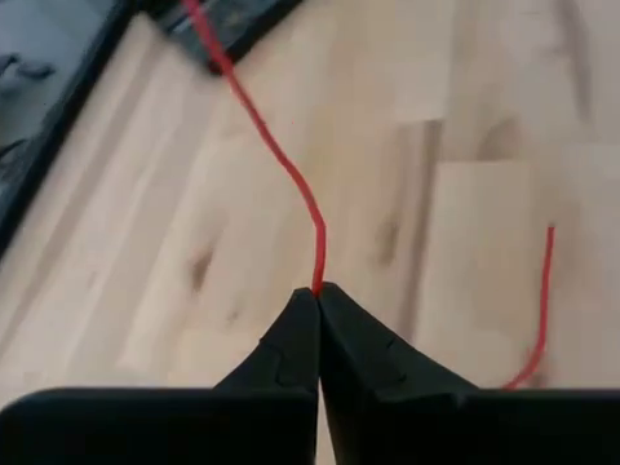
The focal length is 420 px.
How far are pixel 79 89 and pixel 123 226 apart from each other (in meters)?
0.209

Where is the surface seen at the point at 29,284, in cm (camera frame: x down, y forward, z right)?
(4.3, 32.3, -23.1)

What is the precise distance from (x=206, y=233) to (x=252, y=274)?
5.3cm

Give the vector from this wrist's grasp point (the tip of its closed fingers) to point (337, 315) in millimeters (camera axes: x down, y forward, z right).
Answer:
(-3, -23, 5)

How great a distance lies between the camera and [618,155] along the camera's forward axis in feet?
0.698

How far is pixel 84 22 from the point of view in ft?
8.145

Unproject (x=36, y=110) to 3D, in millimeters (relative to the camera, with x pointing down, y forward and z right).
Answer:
(-671, 2169, -1500)

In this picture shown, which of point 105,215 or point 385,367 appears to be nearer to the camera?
point 385,367

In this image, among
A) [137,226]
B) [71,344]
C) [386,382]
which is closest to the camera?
[386,382]

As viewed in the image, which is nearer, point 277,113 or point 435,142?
point 435,142

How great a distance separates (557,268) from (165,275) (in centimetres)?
22.4

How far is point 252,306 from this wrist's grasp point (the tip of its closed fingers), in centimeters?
13.9

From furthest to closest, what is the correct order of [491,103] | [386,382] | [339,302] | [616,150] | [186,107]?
1. [186,107]
2. [491,103]
3. [616,150]
4. [339,302]
5. [386,382]

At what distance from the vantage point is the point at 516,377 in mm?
183

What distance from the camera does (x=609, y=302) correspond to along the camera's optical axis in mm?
185

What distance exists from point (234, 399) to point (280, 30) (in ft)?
1.241

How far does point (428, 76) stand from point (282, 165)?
4.35 inches

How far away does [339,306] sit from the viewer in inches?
3.62

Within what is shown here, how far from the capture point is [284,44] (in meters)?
0.351

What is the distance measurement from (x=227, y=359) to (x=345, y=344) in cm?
17.4

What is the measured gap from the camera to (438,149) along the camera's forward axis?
25.0 cm

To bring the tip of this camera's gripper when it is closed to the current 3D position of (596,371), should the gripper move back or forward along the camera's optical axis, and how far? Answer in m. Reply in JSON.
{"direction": "forward", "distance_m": 0.066}

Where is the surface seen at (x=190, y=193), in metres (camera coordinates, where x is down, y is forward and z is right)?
(-0.029, 0.306, -0.089)

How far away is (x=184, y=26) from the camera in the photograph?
38.5 cm

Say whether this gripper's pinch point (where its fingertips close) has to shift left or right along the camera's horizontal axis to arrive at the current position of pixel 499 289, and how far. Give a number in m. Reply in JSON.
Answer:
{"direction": "right", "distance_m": 0.087}

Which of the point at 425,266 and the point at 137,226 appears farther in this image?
the point at 137,226

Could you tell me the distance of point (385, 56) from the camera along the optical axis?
301 mm
